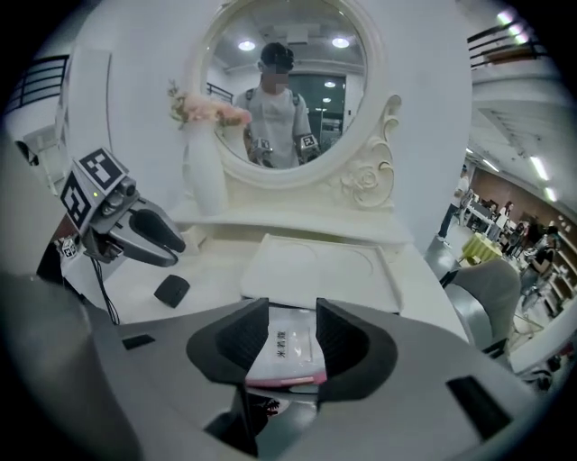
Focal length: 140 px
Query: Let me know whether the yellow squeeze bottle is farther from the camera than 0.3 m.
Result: No yellow squeeze bottle visible.
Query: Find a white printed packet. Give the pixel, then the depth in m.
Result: (x=290, y=347), 0.159 m
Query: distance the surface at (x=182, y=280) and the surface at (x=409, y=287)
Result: Approximately 0.523 m.
